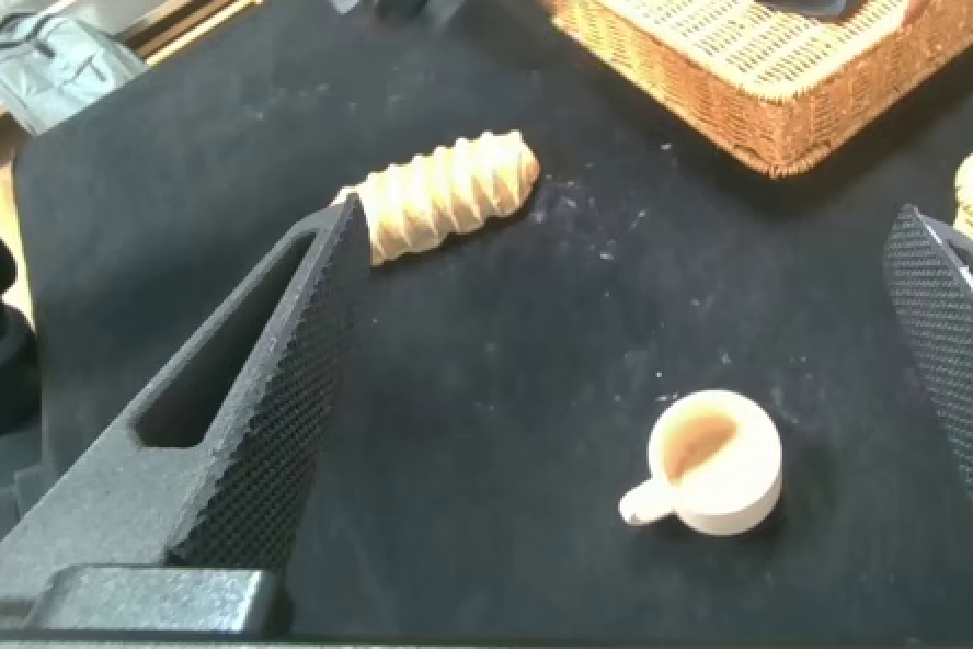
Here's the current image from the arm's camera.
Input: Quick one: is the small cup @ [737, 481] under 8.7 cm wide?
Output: yep
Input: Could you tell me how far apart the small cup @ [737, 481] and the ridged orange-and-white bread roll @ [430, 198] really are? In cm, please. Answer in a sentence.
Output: The direct distance between the small cup @ [737, 481] and the ridged orange-and-white bread roll @ [430, 198] works out to 25.6 cm.
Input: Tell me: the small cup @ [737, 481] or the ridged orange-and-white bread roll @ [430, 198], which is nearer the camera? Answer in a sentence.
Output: Weighing the small cup @ [737, 481] against the ridged orange-and-white bread roll @ [430, 198] for camera distance, the nearer is the small cup.
